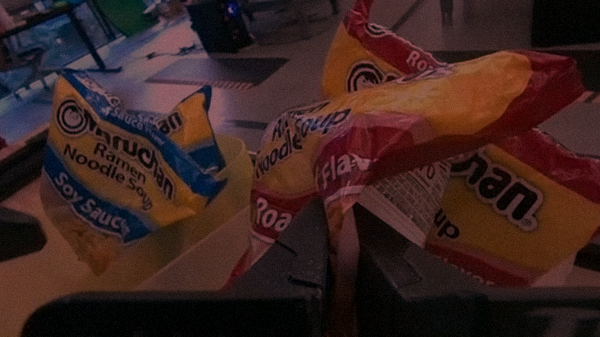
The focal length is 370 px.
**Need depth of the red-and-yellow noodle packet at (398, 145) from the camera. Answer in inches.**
3.5

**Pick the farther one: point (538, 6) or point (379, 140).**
point (538, 6)

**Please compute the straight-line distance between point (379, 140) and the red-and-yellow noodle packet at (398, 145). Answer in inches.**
0.2

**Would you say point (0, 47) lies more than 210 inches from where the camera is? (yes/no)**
no

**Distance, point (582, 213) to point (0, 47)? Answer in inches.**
172.7

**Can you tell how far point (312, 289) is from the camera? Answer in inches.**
2.4

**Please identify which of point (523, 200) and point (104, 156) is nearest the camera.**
point (523, 200)

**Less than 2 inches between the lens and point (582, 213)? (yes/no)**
no

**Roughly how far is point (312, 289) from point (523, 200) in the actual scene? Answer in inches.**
3.5

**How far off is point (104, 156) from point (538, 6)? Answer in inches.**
94.0

